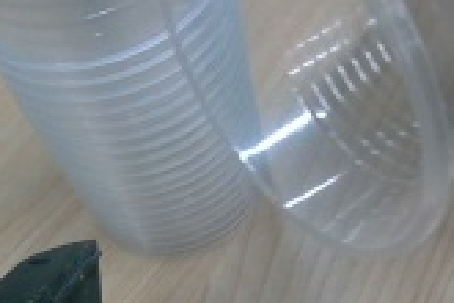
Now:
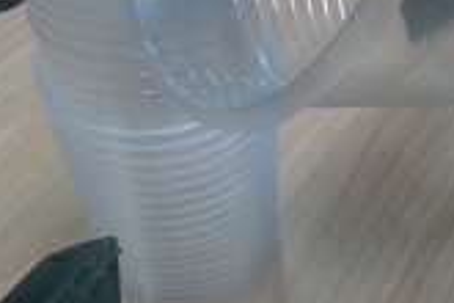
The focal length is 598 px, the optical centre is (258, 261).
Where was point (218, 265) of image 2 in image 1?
[202, 199]
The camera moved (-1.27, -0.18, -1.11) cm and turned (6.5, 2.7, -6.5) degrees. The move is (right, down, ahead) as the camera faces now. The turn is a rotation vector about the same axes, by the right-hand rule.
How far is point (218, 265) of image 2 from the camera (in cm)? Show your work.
Same point in image 1: (202, 199)
Lens distortion: small
With the camera's turn undone = (202, 199) rotated by (-6.5, -2.7, 6.5) degrees = (177, 259)
Shift in x = 177 - 218 = -41 px
Pixels from centre = 177 - 258 = -81 px
Depth = (focal length * move right - pixels from centre * move ahead) / shift = (598 * (-1.27) - (-81) * (-1.11)) / (-41) = (-759.46 - 89.91) / (-41) = -849.37 / (-41) = 20.7 cm
